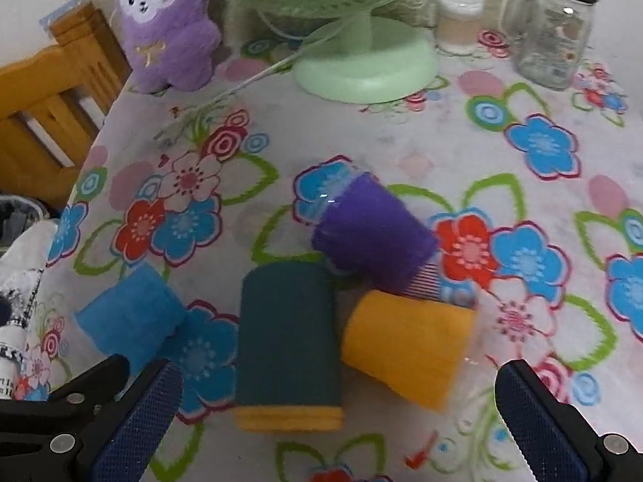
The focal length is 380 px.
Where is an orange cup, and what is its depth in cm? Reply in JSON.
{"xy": [405, 340], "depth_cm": 20.6}
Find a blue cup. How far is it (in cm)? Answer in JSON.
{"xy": [130, 317], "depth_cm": 23.5}
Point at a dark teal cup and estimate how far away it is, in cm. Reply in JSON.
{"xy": [289, 332], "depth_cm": 22.0}
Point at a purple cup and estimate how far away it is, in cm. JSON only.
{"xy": [375, 237], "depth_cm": 24.0}
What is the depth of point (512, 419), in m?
0.10
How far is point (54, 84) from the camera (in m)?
0.44
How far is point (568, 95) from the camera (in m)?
0.37
